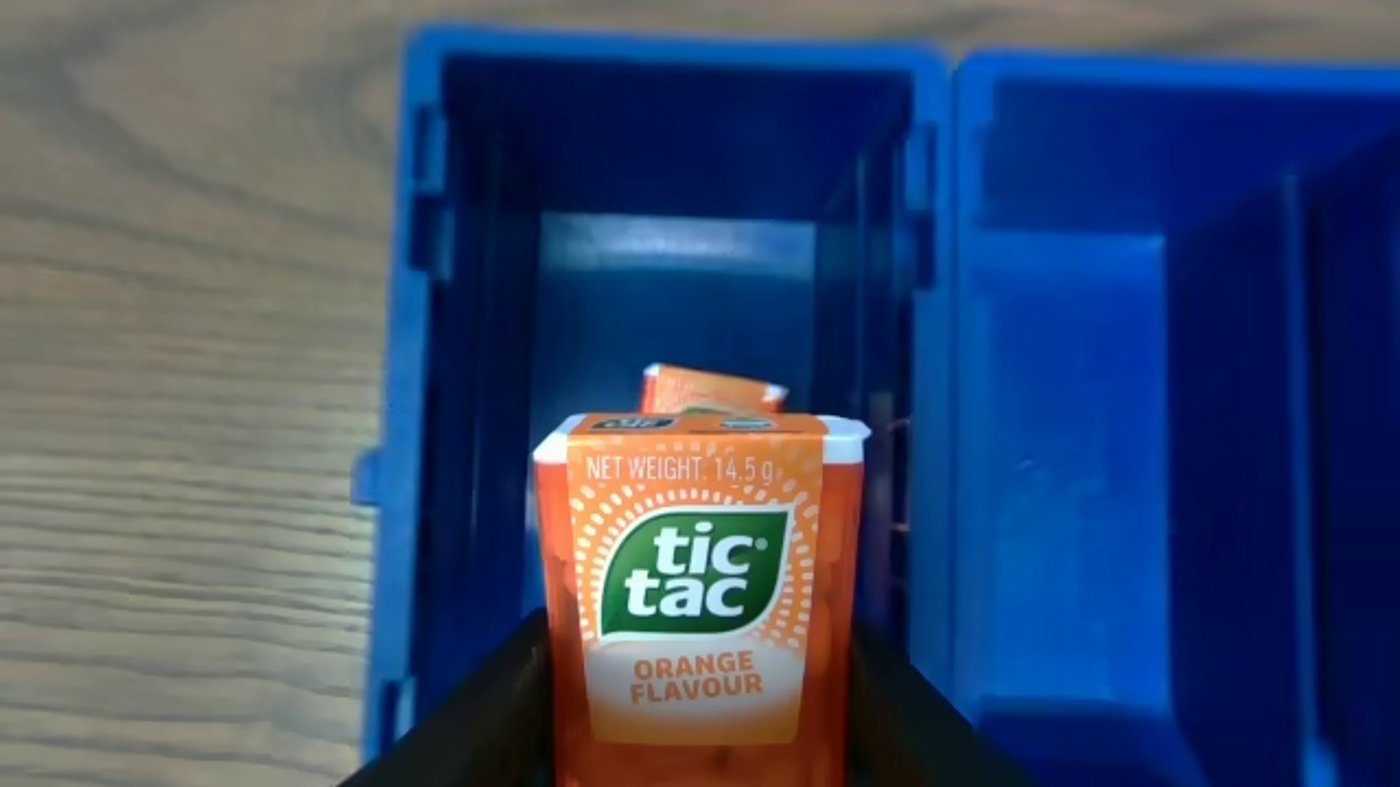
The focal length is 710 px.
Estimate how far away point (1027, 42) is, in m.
0.219
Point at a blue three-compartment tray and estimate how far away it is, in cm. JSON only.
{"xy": [1042, 252], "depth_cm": 21.0}
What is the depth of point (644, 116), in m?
0.154
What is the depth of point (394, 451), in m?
0.123
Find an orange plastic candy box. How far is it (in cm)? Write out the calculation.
Location: (696, 503)
Endpoints: (547, 601), (852, 601)
Span in the image = 852 - 547 = 305 px
Actual span: about 3.4 cm
Depth = focal length * actual span / span in the image = 710 * 3.4 / 305 = 7.9 cm
